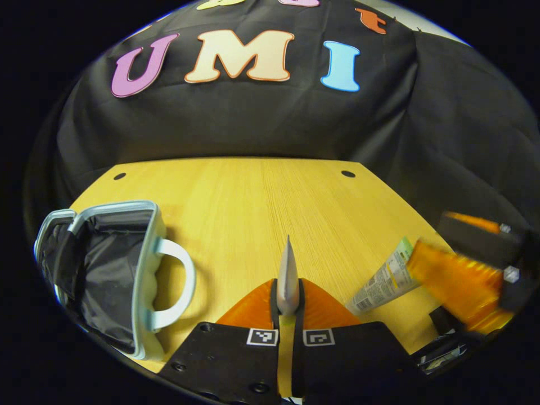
the yellow wooden table seen at [262, 197] depth: 42 centimeters
estimated depth of the small pale blue suitcase seen at [147, 264]: 19 centimeters
closer to viewer the spot at [305, 113] vs the spot at [220, 81]: The spot at [220, 81]
